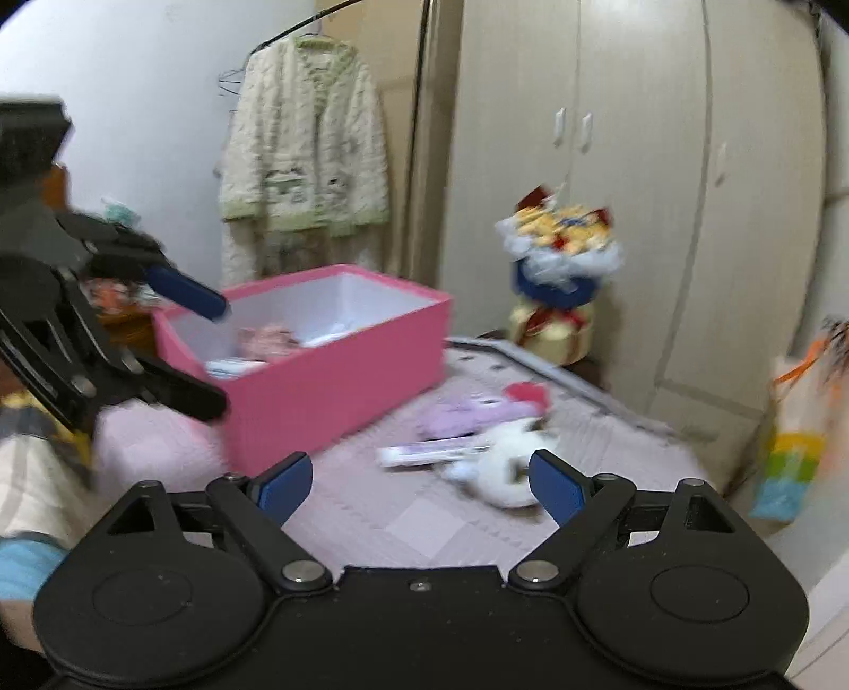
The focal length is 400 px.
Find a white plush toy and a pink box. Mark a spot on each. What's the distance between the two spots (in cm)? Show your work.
White plush toy: pixel (496, 473), depth ≈ 30.2 cm
Pink box: pixel (372, 334), depth ≈ 36.9 cm
Offset across the image ≈ 15.6 cm
Depth offset = 36.9 − 30.2 = 6.7 cm
Straight-line distance = √(offset across the image² + depth offset²) = √(15.6² + 6.7²) = 17.0 cm
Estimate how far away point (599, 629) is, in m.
0.039
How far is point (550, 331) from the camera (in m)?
0.841
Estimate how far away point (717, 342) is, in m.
0.801
